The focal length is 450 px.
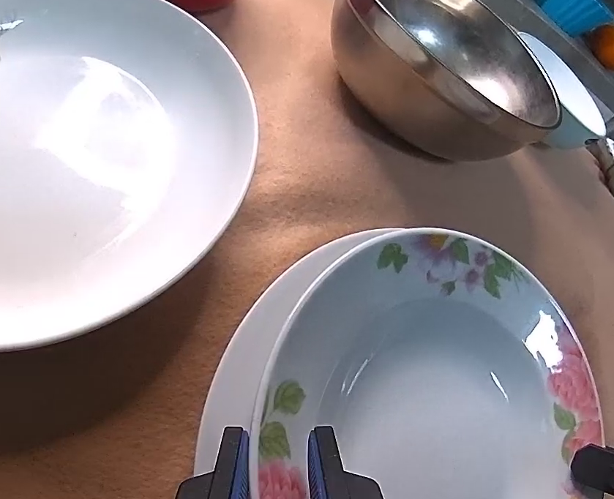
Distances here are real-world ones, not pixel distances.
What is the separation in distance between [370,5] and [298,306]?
14.5cm

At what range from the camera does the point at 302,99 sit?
0.23 metres

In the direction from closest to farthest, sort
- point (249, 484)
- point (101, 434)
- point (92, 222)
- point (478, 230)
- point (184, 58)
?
1. point (249, 484)
2. point (101, 434)
3. point (92, 222)
4. point (184, 58)
5. point (478, 230)

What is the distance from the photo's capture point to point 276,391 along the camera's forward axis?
12.3cm

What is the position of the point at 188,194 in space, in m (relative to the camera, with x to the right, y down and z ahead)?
(-0.043, -0.021, 0.162)

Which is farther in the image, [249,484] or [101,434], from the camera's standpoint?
[101,434]

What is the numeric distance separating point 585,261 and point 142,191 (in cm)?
31.5

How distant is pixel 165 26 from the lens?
184 mm

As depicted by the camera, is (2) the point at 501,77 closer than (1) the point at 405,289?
No

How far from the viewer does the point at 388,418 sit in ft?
0.52

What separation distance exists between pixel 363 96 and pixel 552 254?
0.568 ft

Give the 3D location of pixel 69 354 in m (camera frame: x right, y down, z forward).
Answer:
(-0.080, 0.033, 0.133)

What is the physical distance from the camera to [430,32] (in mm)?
264

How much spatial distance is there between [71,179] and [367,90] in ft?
0.48

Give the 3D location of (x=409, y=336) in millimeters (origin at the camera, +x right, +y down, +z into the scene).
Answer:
(41, 34, 175)

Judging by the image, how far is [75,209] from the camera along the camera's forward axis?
152mm

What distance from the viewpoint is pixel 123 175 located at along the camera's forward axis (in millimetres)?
167

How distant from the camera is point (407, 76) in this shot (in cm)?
19.3

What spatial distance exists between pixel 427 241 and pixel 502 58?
178mm

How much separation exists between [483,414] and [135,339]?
149 mm

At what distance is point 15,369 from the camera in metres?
0.12

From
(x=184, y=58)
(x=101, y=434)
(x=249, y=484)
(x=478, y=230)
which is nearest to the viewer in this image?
(x=249, y=484)

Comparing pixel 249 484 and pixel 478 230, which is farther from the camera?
pixel 478 230
